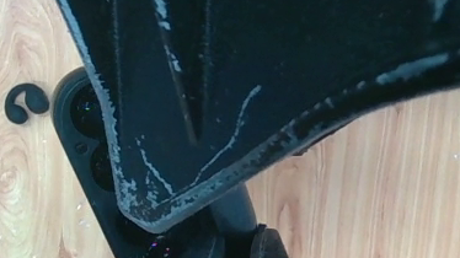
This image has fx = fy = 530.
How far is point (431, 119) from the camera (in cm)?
41.8
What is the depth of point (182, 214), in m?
0.10
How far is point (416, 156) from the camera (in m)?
0.42
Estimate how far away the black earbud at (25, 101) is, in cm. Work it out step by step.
Actual size ≈ 2.6 cm
Opposite edges: (5, 112), (43, 92)
Apparent size = √((43 − 5)² + (112 − 92)²) = 43 px
Depth = focal length × actual size / apparent size = 530 × 2.6 / 43 = 32.0 cm
